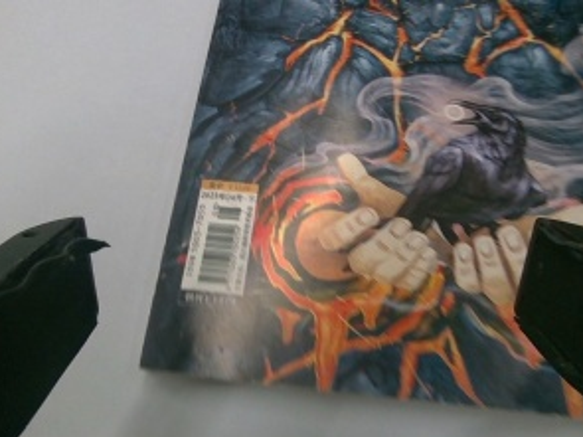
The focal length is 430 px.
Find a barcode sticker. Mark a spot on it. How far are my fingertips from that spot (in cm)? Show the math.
Where the fingertips would meet: pixel (315, 266), depth ~ 11.4 cm
Barcode sticker: pixel (220, 238), depth ~ 14.5 cm
Ahead = object depth - fingertip depth = 14.5 - 11.4 = 3.1 cm
Right of the fingertips ~ -2.9 cm
Down from the fingertips ~ -0.7 cm
Straight-line distance = sqrt(ahead**2 + right**2 + down**2) = sqrt(3.1**2 + (-2.9)**2 + (-0.7)**2) = 4.3 cm
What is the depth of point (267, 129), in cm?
15.6
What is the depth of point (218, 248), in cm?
14.4
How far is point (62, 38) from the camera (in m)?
0.19
